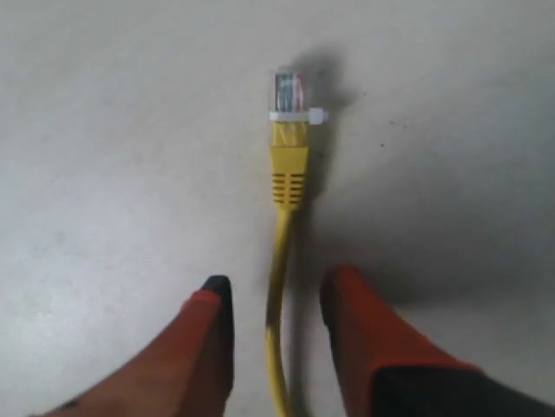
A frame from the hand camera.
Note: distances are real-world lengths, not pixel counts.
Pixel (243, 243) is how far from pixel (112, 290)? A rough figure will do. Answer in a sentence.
A string stretched from pixel (112, 290) to pixel (243, 243) would measure 53 mm.
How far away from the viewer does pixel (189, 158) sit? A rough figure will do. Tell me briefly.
The camera is separated from pixel (189, 158) by 139 mm.
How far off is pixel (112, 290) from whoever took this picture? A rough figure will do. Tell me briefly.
Measured from the camera, pixel (112, 290) is 153 mm away.
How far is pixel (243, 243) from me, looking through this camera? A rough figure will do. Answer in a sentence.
In this image, the depth of pixel (243, 243) is roughly 140 mm.
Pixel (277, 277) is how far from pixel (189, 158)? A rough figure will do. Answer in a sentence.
Measured in 3D, the distance from pixel (189, 158) to pixel (277, 277) is 48 mm.
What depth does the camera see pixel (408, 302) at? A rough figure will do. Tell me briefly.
The camera depth at pixel (408, 302) is 131 mm.
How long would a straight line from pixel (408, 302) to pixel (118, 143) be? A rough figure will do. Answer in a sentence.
Measured point to point, pixel (408, 302) and pixel (118, 143) are 106 mm apart.
